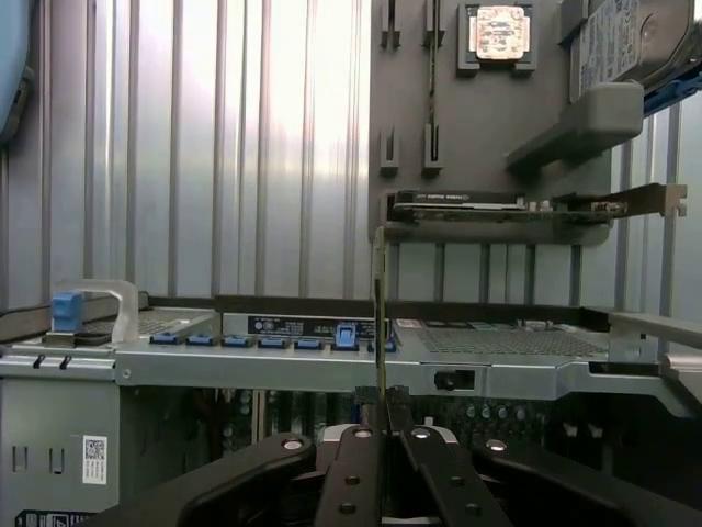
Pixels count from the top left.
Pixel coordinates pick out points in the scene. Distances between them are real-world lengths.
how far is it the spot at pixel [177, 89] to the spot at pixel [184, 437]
around 29.5 centimeters
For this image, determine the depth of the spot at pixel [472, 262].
around 38.0 centimeters
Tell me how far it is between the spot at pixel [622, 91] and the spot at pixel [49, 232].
around 45.3 centimeters
